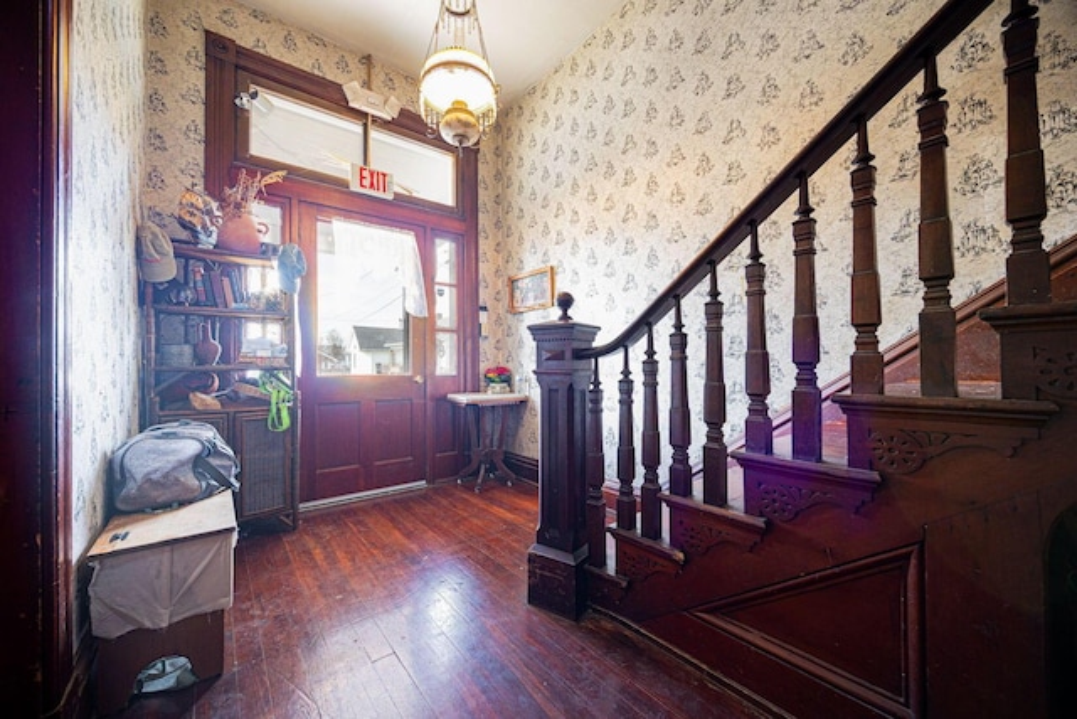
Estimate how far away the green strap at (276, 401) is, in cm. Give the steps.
Endpoints: (273, 371), (283, 431)
Physical span ≈ 39.6 cm
Span in pixels = √((283 − 273)² + (431 − 371)²) = 61 px
Focal length ≈ 420 px
Distance = focal length × physical span / span in pixels = 420 × 39.6 / 61 = 272.7 cm
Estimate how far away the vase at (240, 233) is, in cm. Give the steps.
Endpoints: (217, 233), (263, 233)
Physical span ≈ 28.8 cm
Span in pixels = 263 − 217 = 46 px
Distance = focal length × physical span / span in pixels = 420 × 28.8 / 46 = 263.0 cm
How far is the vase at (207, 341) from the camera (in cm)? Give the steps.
Endpoints: (208, 321), (205, 365)
Physical span ≈ 26.5 cm
Span in pixels = √((208 − 205)² + (365 − 321)²) = 44 px
Distance = focal length × physical span / span in pixels = 420 × 26.5 / 44 = 253.0 cm
